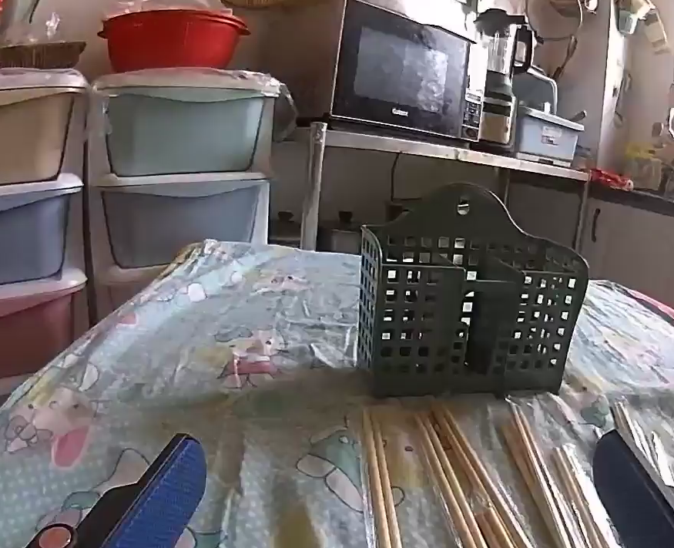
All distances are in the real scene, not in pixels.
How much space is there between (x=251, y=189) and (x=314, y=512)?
711 millimetres

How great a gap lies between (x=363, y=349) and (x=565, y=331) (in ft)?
0.551

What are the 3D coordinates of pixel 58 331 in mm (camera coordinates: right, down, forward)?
(-479, 86, 710)

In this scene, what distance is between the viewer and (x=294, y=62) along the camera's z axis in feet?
3.183

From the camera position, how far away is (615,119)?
5.846ft

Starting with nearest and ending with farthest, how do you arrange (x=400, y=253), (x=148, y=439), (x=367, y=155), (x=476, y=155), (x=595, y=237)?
(x=148, y=439) < (x=400, y=253) < (x=476, y=155) < (x=367, y=155) < (x=595, y=237)

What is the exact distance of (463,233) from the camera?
0.397 m

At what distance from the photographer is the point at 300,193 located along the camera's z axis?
4.177 feet

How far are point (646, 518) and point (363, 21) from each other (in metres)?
0.976

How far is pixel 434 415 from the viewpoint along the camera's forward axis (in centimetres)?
32.6

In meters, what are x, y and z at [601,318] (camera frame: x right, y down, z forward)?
(0.357, 0.056, 0.571)

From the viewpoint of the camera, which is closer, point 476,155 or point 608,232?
point 476,155

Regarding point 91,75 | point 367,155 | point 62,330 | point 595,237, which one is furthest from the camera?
point 595,237

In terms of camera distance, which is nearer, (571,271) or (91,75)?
(571,271)

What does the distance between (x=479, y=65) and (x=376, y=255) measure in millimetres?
990

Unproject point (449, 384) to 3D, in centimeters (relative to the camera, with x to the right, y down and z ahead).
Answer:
(8.7, 8.6, 35.4)

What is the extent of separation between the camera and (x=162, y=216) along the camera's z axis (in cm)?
76.8

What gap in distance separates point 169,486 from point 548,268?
386mm

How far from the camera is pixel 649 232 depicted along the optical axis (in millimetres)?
1378

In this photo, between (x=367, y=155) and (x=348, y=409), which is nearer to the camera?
(x=348, y=409)

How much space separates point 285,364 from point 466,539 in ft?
0.734

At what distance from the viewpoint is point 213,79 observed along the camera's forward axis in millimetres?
731

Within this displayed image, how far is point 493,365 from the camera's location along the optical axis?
35.5cm
